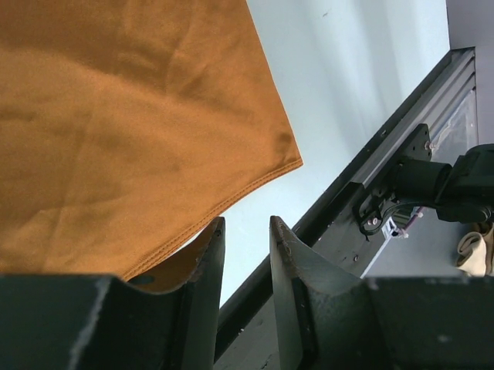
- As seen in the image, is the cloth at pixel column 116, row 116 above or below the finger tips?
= above
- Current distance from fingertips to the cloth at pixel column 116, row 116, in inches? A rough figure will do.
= 5
